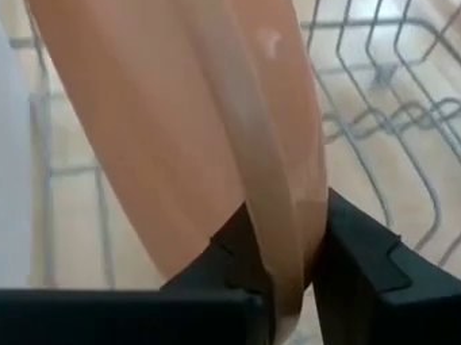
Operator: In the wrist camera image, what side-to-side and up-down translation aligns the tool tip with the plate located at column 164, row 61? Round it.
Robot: 4 cm to the left, 3 cm up
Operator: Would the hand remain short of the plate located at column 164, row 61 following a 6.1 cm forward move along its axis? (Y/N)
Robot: N
